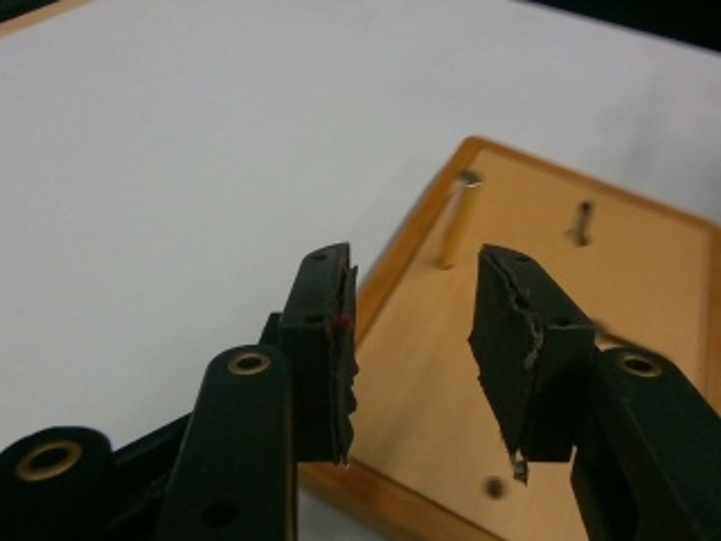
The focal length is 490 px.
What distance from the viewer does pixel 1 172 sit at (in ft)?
0.741

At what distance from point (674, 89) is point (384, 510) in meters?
0.338

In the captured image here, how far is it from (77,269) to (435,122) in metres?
0.193

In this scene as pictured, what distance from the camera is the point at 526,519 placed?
0.126 meters

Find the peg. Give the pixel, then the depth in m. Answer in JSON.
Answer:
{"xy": [456, 219], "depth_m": 0.162}

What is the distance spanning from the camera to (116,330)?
0.178 metres

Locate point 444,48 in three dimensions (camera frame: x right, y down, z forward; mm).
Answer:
(58, -152, 334)

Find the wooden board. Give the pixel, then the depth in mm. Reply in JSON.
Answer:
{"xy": [616, 296], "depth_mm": 176}

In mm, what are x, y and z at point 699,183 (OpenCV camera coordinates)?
(182, -47, 257)

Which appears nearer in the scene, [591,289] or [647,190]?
[591,289]

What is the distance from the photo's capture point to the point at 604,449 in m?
0.068

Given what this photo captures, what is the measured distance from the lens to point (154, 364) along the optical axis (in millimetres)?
170

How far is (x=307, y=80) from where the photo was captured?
29.5cm

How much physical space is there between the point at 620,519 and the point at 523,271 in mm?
41

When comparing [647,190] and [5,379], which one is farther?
[647,190]

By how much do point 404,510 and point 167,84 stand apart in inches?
10.23

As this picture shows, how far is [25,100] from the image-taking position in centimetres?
26.3

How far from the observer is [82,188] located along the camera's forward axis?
0.731 feet

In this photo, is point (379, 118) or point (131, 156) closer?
point (131, 156)
